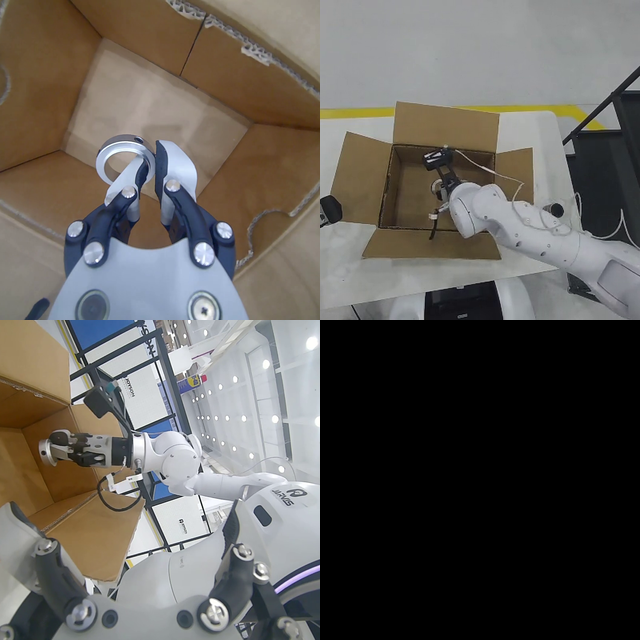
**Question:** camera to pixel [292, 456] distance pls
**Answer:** 4.93 m.

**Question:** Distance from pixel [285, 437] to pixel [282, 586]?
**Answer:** 5.76 m.

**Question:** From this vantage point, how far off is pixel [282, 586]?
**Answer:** 0.30 m.

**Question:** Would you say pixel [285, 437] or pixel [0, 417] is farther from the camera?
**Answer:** Pixel [285, 437].

